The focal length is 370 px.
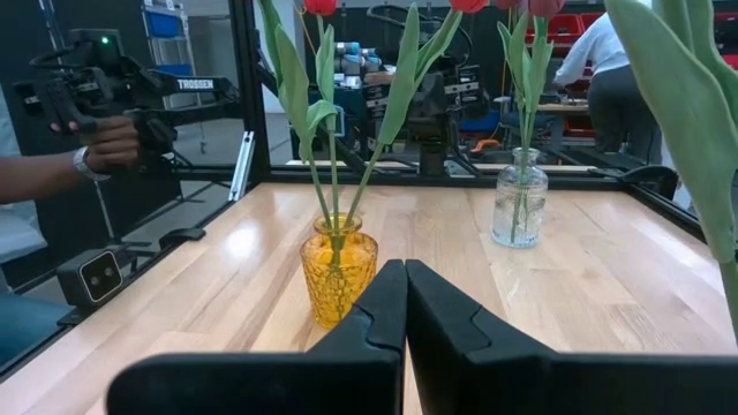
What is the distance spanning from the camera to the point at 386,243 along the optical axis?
521mm

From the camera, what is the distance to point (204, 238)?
545 mm

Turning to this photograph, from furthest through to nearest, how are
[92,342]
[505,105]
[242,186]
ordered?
[505,105] → [242,186] → [92,342]

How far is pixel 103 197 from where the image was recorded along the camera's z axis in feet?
7.70

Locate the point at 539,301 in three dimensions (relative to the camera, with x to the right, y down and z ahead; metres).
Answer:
(0.177, 0.097, 0.391)

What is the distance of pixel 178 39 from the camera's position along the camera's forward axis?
12.606ft

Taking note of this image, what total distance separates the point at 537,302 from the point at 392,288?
1.178 feet

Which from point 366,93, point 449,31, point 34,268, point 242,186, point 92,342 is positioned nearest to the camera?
point 449,31

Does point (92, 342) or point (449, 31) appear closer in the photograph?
point (449, 31)

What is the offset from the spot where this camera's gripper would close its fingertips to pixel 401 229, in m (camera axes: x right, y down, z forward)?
(0.036, 0.012, 0.451)

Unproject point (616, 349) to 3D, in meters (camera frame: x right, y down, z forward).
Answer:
(0.215, 0.123, 0.324)

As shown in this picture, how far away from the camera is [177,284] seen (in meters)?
0.43

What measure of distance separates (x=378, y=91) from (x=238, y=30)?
306 millimetres

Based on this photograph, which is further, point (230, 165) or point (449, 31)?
point (230, 165)

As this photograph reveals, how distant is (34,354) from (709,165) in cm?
47.7

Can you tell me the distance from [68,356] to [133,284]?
0.379ft

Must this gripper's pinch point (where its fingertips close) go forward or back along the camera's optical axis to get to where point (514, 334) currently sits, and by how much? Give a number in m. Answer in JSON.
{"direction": "back", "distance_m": 0.045}

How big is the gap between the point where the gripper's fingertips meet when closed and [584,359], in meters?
0.07

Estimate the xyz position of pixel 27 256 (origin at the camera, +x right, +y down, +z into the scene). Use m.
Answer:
(-1.784, 0.244, 1.911)

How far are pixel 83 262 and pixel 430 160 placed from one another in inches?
22.32

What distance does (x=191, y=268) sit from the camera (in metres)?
0.47

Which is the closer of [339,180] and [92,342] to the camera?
[92,342]

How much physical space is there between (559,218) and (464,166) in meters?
0.23

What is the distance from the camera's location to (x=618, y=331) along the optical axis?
1.131ft

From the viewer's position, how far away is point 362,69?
9.116ft

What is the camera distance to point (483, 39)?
13.418ft

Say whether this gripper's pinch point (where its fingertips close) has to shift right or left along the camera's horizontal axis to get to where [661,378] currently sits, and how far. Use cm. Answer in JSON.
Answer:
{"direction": "right", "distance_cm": 1.7}
